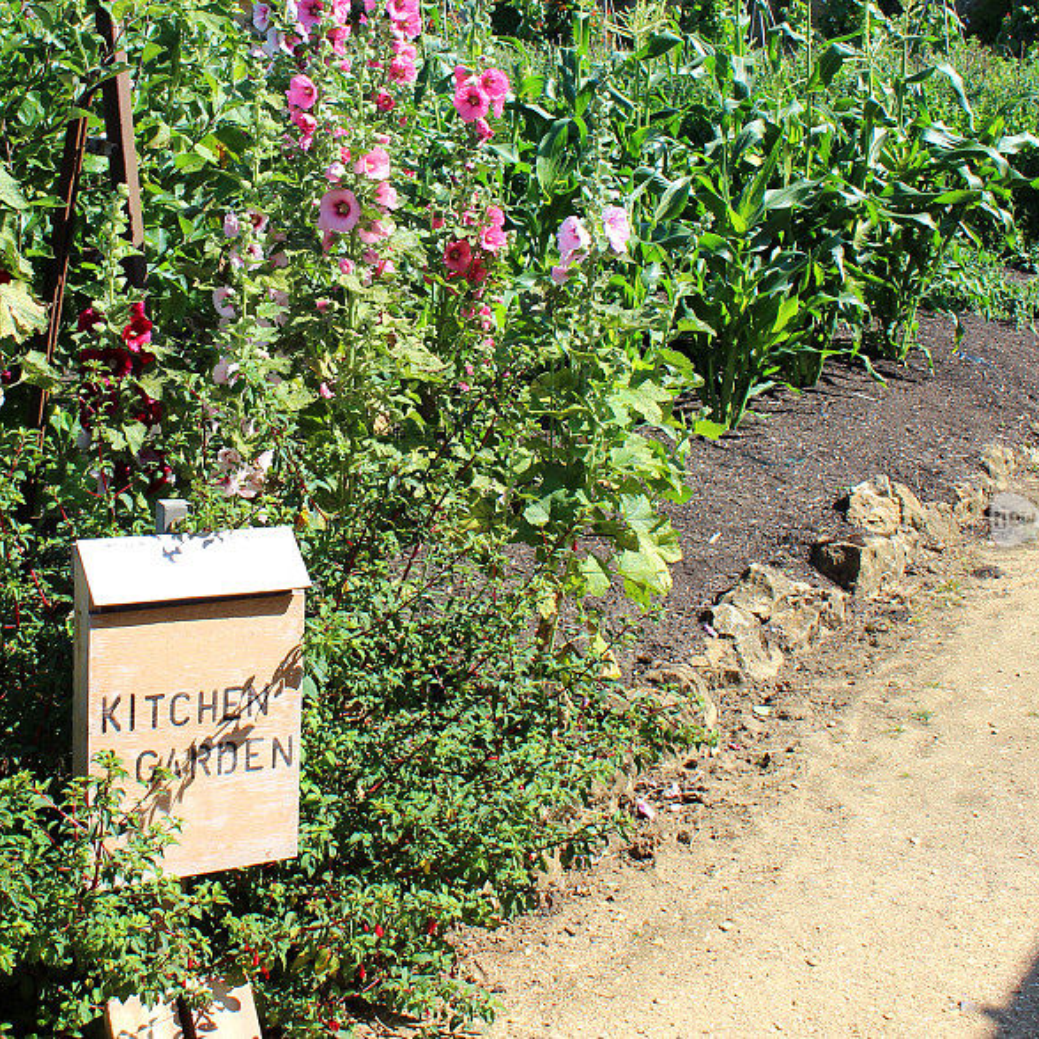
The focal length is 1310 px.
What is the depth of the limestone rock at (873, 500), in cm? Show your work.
Edges: (881, 474), (881, 534)
True span: about 21.5 cm
Apparent span = 534 - 474 = 60 px
Distance = focal length * true span / apparent span = 1310 * 21.5 / 60 = 469.4 cm
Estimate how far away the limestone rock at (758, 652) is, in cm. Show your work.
Edges: (750, 631), (770, 679)
True span: about 15.5 cm
Apparent span = sqrt((770 - 750)^2 + (679 - 631)^2) = 52 px
Distance = focal length * true span / apparent span = 1310 * 15.5 / 52 = 390.5 cm
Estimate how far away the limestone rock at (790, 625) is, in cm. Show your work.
Edges: (767, 625), (820, 625)
True span: about 16.8 cm
Apparent span = 820 - 767 = 53 px
Distance = focal length * true span / apparent span = 1310 * 16.8 / 53 = 415.2 cm
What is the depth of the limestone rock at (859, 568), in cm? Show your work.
Edges: (810, 562), (908, 562)
True span: about 33.3 cm
Apparent span = 908 - 810 = 98 px
Distance = focal length * true span / apparent span = 1310 * 33.3 / 98 = 445.1 cm
